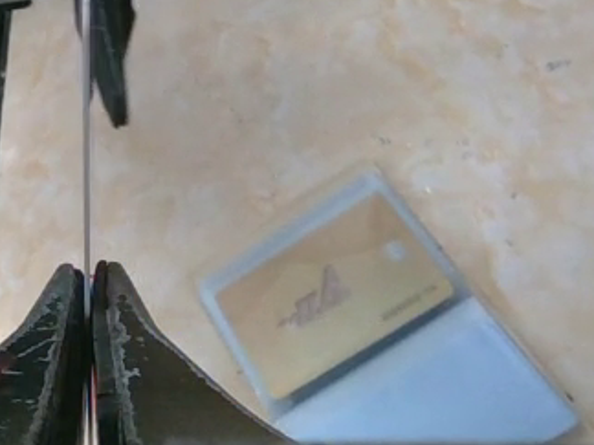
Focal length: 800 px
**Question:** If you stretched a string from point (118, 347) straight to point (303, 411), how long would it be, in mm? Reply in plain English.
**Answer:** The distance from point (118, 347) to point (303, 411) is 242 mm.

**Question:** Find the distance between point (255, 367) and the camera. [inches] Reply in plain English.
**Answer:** From the lens, point (255, 367) is about 13.5 in away.

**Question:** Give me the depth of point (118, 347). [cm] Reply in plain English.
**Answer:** Looking through the camera, point (118, 347) is about 10.2 cm away.

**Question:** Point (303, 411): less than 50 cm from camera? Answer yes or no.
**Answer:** yes

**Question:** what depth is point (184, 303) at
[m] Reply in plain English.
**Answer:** Measured from the camera, point (184, 303) is 0.385 m away.

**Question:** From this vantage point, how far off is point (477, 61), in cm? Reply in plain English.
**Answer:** Looking through the camera, point (477, 61) is about 40.0 cm away.

